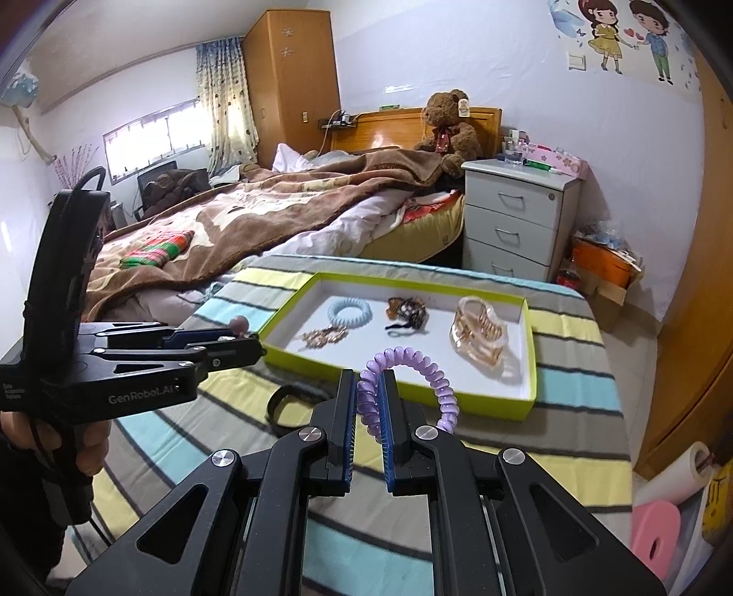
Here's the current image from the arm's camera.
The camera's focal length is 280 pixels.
Depth check: is the bed near (x=252, y=215) in front of the gold beaded clip near (x=323, y=337) from the camera's point of view? (Y/N)
Answer:
N
Tell me the distance between the bed near (x=252, y=215) and the gold beaded clip near (x=323, y=337).
Answer:
Looks like 0.74m.
Report the depth value at the spot at pixel (x=165, y=104).
Answer:
Around 1.62m.
Compute the depth of the spot at pixel (x=161, y=109) in camera coordinates.
Answer:
I'd say 1.63m.
What's the depth to the spot at pixel (x=194, y=129)?
Answer:
It's 1.93m away.
The spot at pixel (x=298, y=156) and the spot at pixel (x=188, y=378): which of them is farther from the lens?
Answer:
I'd go with the spot at pixel (x=298, y=156).
